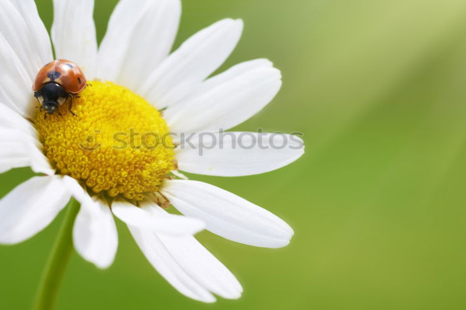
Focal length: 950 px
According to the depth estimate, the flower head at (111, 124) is 11cm from the camera.
